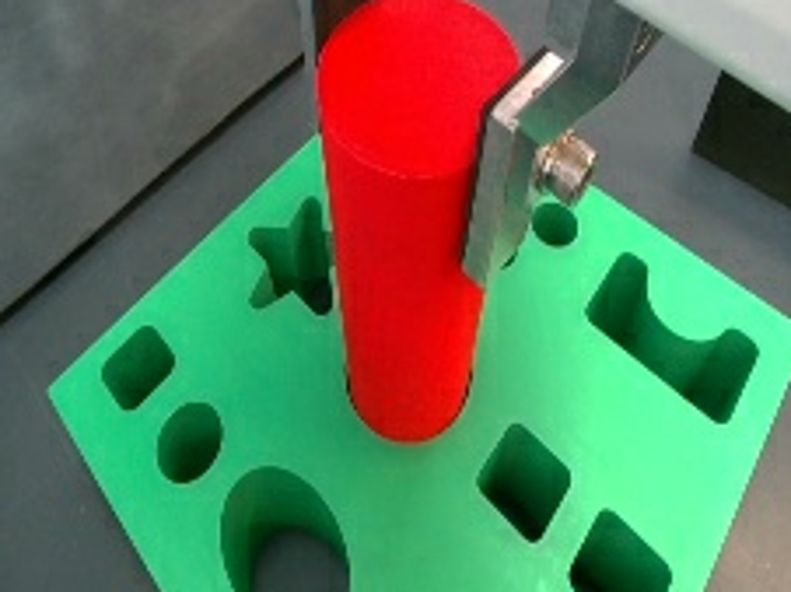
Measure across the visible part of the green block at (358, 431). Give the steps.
Real size ~ 25.1 cm
Edge pixels: (111, 330), (710, 576)
Apparent size = sqrt((710 - 111)**2 + (576 - 330)**2) = 648 px
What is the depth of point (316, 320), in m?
0.25
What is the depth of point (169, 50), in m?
0.37
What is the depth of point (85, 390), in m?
0.24
